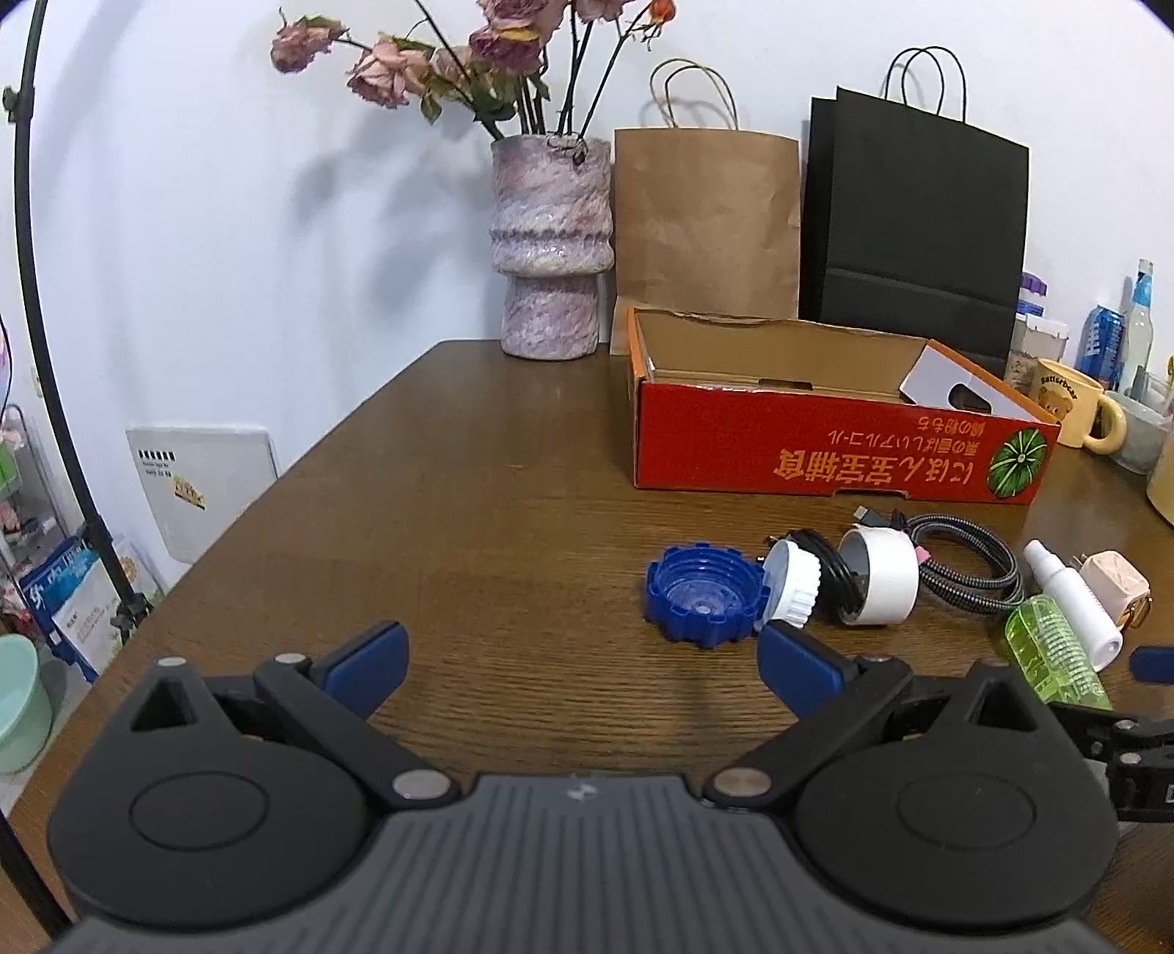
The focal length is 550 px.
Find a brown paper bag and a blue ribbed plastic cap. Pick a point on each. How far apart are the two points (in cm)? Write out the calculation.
Brown paper bag: at (706, 203), depth ≈ 52.4 cm
Blue ribbed plastic cap: at (706, 594), depth ≈ 23.7 cm
Gap in the image plane ≈ 36.4 cm
Depth gap = 52.4 − 23.7 = 28.7 cm
Straight-line distance = √(gap in the image plane² + depth gap²) = √(36.4² + 28.7²) = 46.4 cm
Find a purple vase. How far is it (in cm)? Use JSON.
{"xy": [552, 183], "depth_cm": 47.7}
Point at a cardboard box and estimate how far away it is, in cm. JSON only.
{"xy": [772, 405], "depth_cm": 30.5}
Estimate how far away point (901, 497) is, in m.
0.339
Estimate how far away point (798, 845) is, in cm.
4.8
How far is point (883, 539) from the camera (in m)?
0.220
